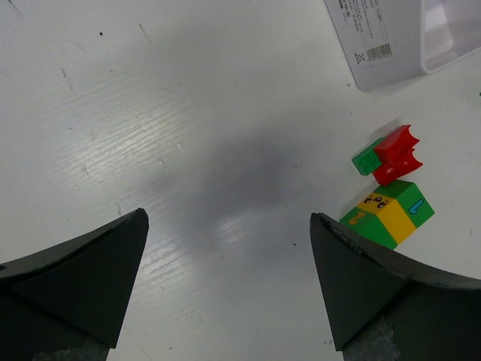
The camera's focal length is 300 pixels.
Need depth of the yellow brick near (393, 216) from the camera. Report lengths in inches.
9 inches.
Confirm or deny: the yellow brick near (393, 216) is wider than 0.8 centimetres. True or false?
True.
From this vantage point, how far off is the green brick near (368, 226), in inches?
9 inches.
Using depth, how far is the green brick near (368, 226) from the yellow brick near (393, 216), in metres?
0.02 metres.
